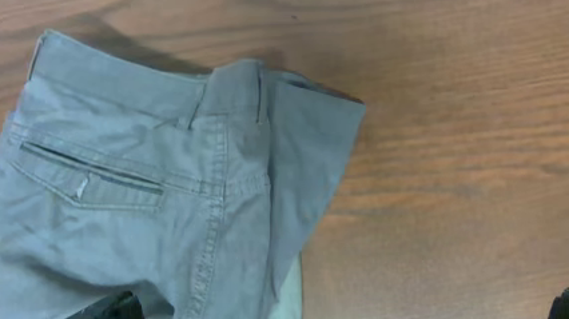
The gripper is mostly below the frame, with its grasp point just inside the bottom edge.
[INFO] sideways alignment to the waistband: 0.15 m to the left
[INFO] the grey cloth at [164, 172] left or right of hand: left
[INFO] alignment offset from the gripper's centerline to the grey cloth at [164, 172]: 0.14 m to the left, 0.08 m down
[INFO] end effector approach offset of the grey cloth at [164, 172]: 0.22 m
